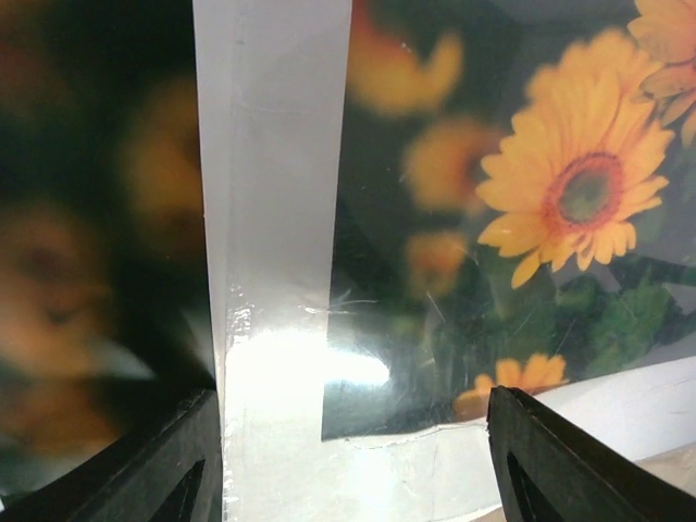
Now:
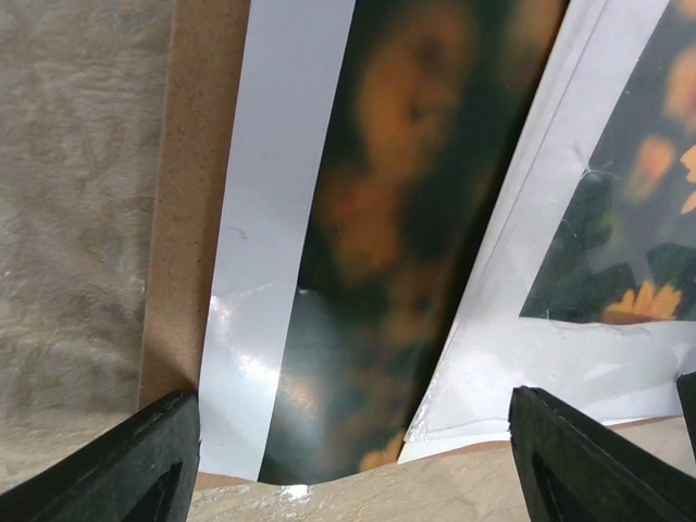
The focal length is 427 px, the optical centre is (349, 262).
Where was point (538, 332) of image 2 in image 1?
[366, 446]
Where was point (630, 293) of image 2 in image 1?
[483, 377]
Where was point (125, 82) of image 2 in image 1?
out of view
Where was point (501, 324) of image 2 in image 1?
[308, 453]
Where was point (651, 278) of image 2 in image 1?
[507, 357]
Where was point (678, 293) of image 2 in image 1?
[556, 358]
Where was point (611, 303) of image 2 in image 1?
[461, 393]
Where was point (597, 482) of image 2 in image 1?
on the gripper
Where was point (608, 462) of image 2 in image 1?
on the gripper
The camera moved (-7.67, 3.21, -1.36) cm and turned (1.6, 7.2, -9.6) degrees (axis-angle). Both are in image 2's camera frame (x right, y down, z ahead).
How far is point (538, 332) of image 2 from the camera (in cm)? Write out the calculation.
Match in image 1: (366, 446)
Lens distortion: small
Corrected for the turn = (366, 446) rotated by (-1.6, -7.2, 9.6) degrees = (280, 457)
Parallax in x = 280 - 538 = -258 px
Pixels from centre = 280 - 349 = -69 px
Depth = (focal length * move right - pixels from centre * move ahead) / parallax = (427 * (-7.67) - (-69) * (-1.36)) / (-258) = (-3275.09 - 93.84) / (-258) = -3368.93 / (-258) = 13.1 cm
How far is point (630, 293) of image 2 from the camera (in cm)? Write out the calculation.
Match in image 1: (483, 377)
Lens distortion: small
Corrected for the turn = (483, 377) rotated by (-1.6, -7.2, 9.6) degrees = (406, 402)
Parallax in x = 406 - 630 = -224 px
Pixels from centre = 406 - 349 = 57 px
Depth = (focal length * move right - pixels from centre * move ahead) / parallax = (427 * (-7.67) - 57 * (-1.36)) / (-224) = (-3275.09 - (-77.52)) / (-224) = -3197.57 / (-224) = 14.3 cm
